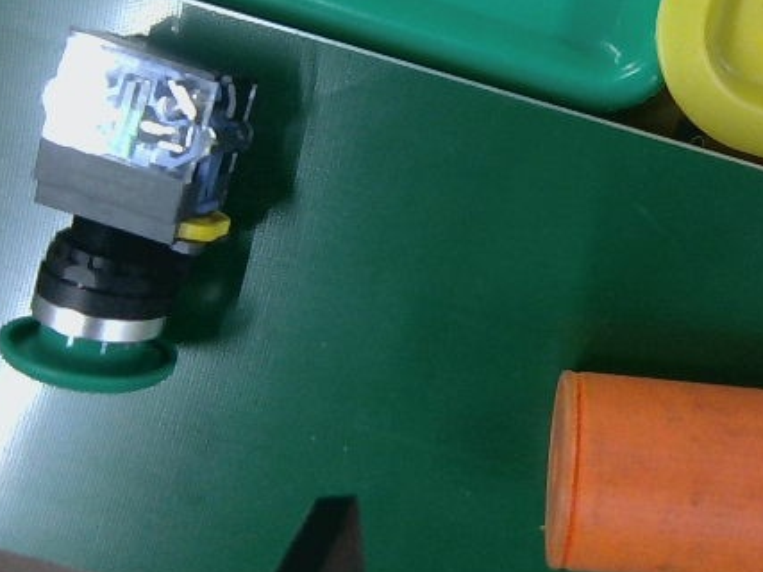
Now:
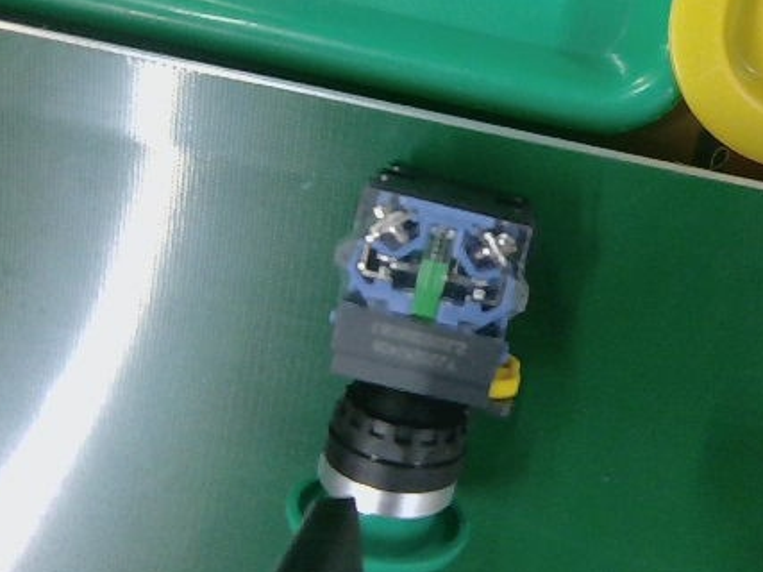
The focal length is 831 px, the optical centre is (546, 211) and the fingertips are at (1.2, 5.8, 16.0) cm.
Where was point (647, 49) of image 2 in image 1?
[637, 40]
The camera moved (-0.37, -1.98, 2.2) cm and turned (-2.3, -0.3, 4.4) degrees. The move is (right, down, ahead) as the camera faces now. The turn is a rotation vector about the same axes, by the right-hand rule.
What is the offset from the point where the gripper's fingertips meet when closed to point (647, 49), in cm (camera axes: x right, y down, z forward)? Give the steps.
Match in image 1: (637, 40)
Lens distortion: small
With the camera's turn undone = (637, 40) rotated by (2.3, 0.3, -4.4) degrees = (627, -2)
Disparity in y = -2 - 49 = -51 px
Pixels from centre = -2 - 211 = -213 px
Depth = (focal length · move down - pixels from centre · move ahead) / disparity = (831 · (-1.98) - (-213) · 2.2) / (-51) = (-1645.38 - (-468.6)) / (-51) = -1176.78 / (-51) = 23.1 cm
Right of the camera = (x - centre x) · depth / focal length = (647 - 546) · 23.1 / 831 = 2.8 cm
Down from the camera = (y - centre y) · depth / focal length = (49 - 211) · 23.1 / 831 = -4.5 cm
Offset = (right, down, depth) - fingertips = (2.8, -4.5, 23.1) - (1.2, 5.8, 16.0) = (1.6, -10.3, 7.1) cm
Would the fingertips close on that exact spot? no
